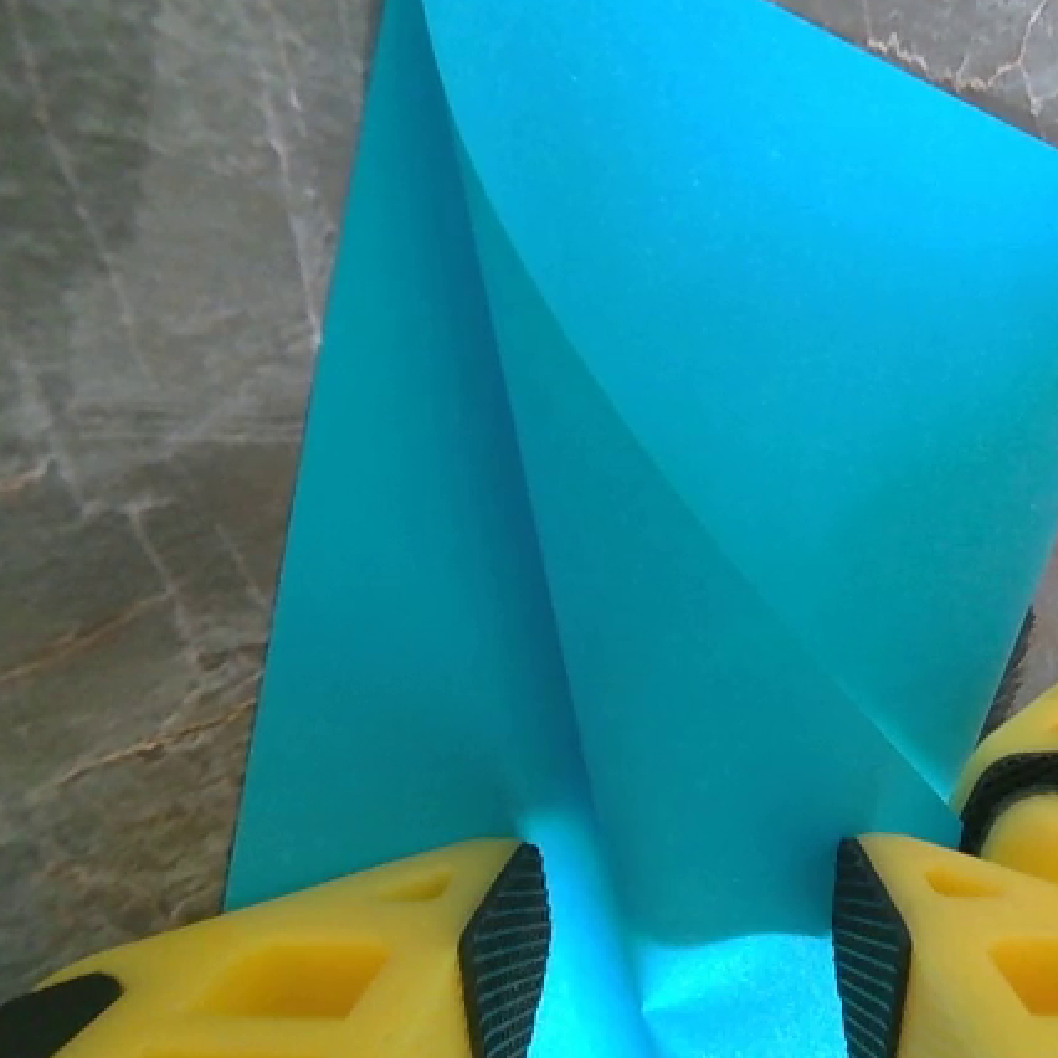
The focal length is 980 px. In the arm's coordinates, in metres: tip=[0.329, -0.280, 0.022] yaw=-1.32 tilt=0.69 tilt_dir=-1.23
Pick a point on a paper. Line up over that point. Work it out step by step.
Paper: pixel (711, 415)
Going straight down, the gripper lands at: (665, 862)
Gap right in the image ≈ 0.010 m
Gap up in the image ≈ 0.043 m
Image right, in the arm's axes = (cos(yaw), sin(yaw)) = (cos(-1.32), sin(-1.32)) = (0.248, -0.969)
Image up, in the arm's axes = (-sin(yaw), cos(yaw)) = (0.969, 0.248)
Move = gap right × image right + gap up × image up = 0.010 × (0.248, -0.969) + 0.043 × (0.969, 0.248) = (0.044, 0.001) m
New position = tip + move = (0.329, -0.280) + (0.044, 0.001) = (0.373, -0.279) m
Length of the move = √(0.044² + 0.001²) = 0.044 m
Lined up already (within 0.02 m)? 0.044 ≥ 0.02, so no
